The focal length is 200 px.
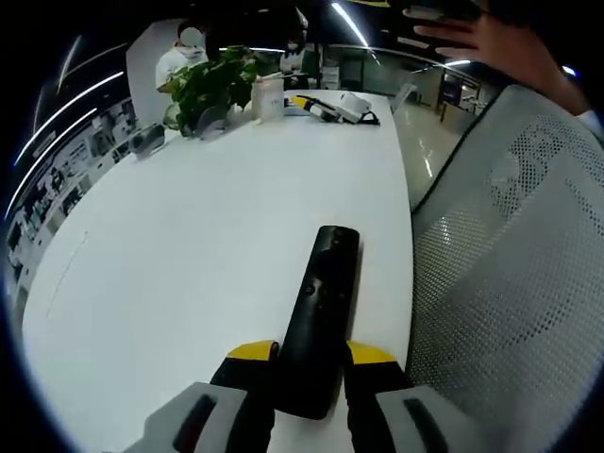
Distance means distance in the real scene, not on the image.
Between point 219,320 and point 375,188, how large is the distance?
0.739 feet

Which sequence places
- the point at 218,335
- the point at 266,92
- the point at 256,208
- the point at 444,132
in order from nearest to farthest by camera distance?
the point at 218,335 → the point at 256,208 → the point at 266,92 → the point at 444,132

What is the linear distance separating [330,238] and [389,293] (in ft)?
0.21

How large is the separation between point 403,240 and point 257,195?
175 millimetres

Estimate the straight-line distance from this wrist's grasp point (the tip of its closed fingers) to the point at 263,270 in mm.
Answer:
61

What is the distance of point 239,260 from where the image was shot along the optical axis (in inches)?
6.73

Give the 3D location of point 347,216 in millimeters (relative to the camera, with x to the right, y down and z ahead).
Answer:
(37, -26, 205)

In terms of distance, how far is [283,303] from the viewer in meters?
0.14

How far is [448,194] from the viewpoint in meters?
0.16

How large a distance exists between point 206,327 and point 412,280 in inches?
6.82

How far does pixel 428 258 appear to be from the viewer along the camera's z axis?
0.527 ft

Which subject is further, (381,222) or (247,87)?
(247,87)

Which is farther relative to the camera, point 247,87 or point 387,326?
point 247,87

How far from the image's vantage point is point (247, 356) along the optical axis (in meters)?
0.08

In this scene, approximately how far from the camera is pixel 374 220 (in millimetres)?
200

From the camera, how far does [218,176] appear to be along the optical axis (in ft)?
0.92

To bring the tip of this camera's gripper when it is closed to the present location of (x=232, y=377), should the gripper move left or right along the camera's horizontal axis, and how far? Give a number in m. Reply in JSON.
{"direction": "left", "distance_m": 0.031}

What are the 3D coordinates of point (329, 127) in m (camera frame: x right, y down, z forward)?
(0.041, -0.267, 0.411)

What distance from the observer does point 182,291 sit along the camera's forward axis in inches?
5.87

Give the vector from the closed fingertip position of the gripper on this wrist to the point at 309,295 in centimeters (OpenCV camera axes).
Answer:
(0.0, -1.7, -0.3)

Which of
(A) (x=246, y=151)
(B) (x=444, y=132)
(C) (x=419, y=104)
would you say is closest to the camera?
(A) (x=246, y=151)

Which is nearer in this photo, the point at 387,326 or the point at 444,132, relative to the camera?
the point at 387,326

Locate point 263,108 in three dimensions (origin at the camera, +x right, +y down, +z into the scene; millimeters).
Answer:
(-134, -370, 448)

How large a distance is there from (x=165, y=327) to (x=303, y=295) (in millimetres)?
126

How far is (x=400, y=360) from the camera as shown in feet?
0.36

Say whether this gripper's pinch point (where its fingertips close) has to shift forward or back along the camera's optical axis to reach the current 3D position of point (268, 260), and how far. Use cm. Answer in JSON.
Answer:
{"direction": "forward", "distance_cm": 4.6}

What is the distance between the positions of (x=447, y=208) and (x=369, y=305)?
0.12 meters
